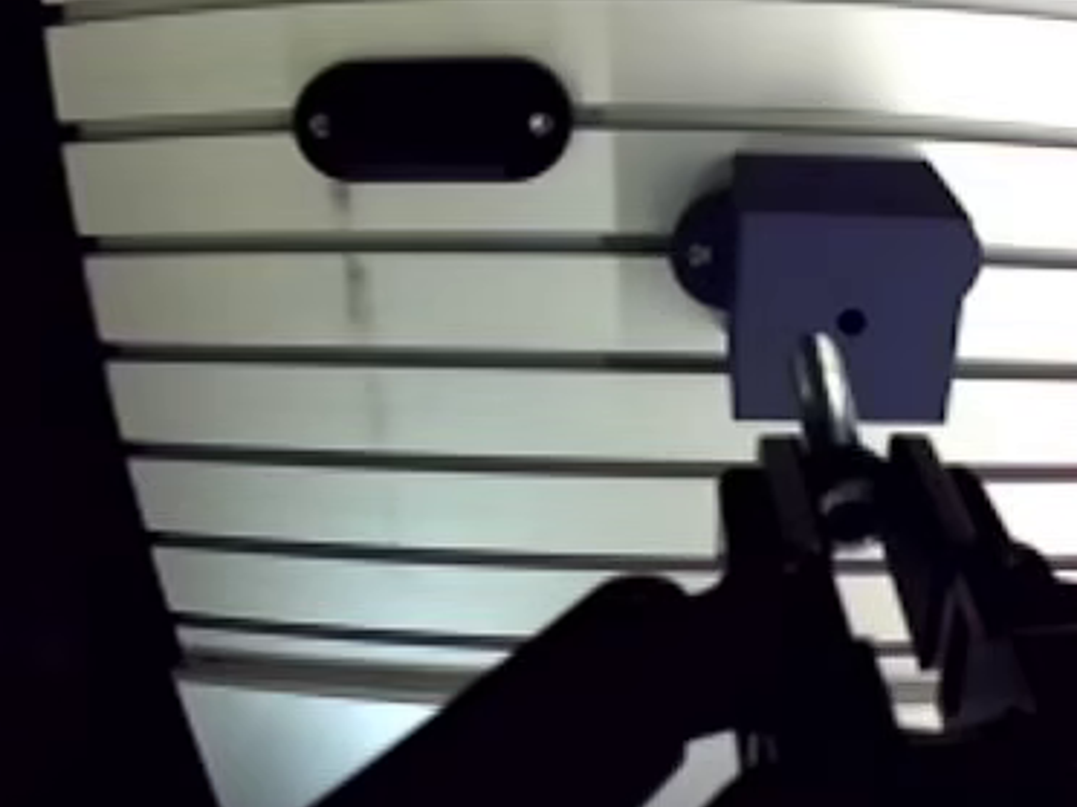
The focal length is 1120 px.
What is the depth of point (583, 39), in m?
0.387
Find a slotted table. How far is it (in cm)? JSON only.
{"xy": [383, 409], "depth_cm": 45.8}
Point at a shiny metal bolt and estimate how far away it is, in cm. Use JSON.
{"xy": [829, 386], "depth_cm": 19.4}
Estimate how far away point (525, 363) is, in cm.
45.1
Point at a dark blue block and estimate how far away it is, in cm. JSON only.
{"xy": [855, 279], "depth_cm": 35.0}
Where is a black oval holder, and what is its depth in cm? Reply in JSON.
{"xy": [432, 117], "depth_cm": 39.0}
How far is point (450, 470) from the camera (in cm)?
47.2
